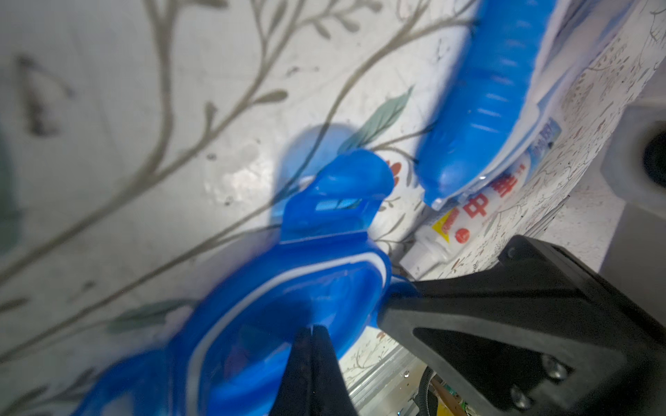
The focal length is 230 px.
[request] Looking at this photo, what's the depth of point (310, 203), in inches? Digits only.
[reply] 2.7
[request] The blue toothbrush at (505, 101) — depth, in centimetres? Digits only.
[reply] 7.3
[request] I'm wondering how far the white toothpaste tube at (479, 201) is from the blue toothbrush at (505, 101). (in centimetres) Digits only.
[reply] 5.7
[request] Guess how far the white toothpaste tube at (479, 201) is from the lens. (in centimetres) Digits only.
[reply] 11.7
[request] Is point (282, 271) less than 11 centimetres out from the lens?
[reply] Yes
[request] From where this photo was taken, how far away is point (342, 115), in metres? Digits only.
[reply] 0.061
